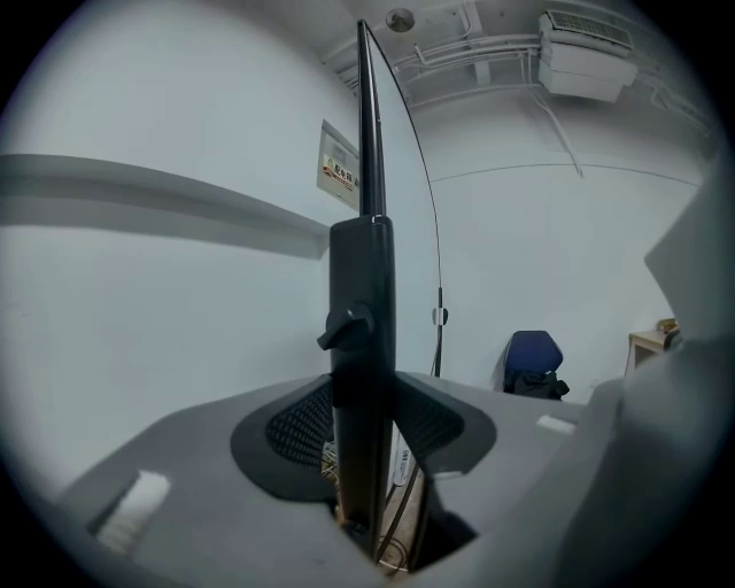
How much is the distance from the surface at [225, 225] to the surface at [511, 271]? Use a full sentence.
The real-world distance between the surface at [225, 225] and the surface at [511, 271] is approximately 1719 mm.
From the camera's viewpoint, is the surface at [219, 396] closer in than the surface at [479, 286]? (Y/N)
Y.
Estimate the true distance between the surface at [370, 154] and the surface at [399, 379]. Use a full sentence.
In the real scene, the surface at [370, 154] and the surface at [399, 379] are separated by 147 mm, point to point.
Check whether the surface at [399, 379] lies at a greater depth than the surface at [511, 271]. (Y/N)
N.
Calculate the distance from the surface at [219, 396] to the surface at [258, 260]. Use a full sentence.
A straight line from the surface at [219, 396] to the surface at [258, 260] would be 533 mm long.
I'd like the distance from the camera to the surface at [370, 154]. Use a full sentence.
Looking through the camera, the surface at [370, 154] is about 102 mm away.
Tell me if the surface at [225, 225] is nearer to the camera than 1000 mm. (Y/N)
Y.
From the camera, how far is the surface at [258, 260]? Use a full sentence.
The distance from the camera to the surface at [258, 260] is 626 mm.
